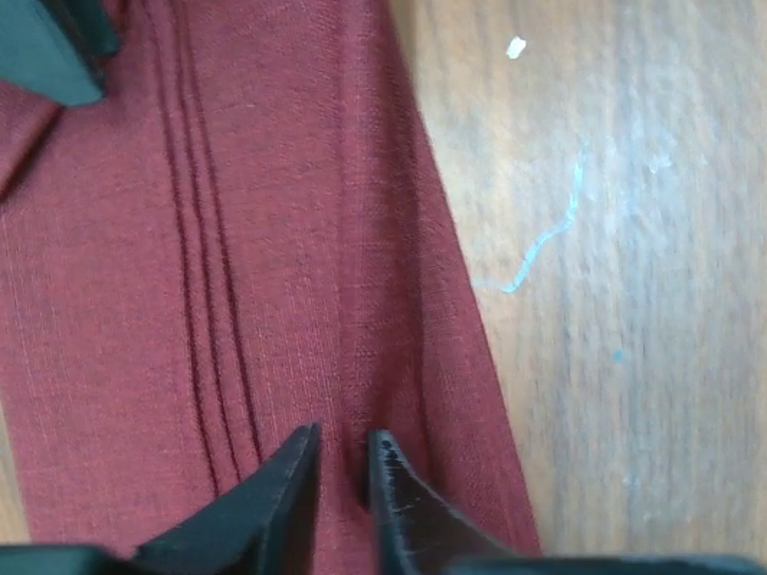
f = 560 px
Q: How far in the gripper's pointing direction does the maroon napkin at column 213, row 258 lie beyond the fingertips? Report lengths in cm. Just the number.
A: 6.0
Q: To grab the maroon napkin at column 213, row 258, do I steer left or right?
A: left
